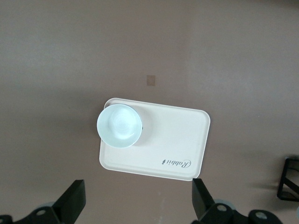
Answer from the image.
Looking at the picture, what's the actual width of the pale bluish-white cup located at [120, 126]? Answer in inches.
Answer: The physical width of the pale bluish-white cup located at [120, 126] comes out to 4.7 inches.
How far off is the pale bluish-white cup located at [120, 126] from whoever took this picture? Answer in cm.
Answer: The pale bluish-white cup located at [120, 126] sits 52.0 centimetres from the camera.
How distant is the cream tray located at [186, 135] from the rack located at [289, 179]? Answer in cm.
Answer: The rack located at [289, 179] and the cream tray located at [186, 135] sit about 34.9 centimetres from each other.
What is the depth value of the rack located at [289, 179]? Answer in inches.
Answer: The distance between the lens and the rack located at [289, 179] is 21.7 inches.
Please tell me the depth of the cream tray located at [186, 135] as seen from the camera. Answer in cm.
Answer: The range from the camera to the cream tray located at [186, 135] is 53.5 centimetres.
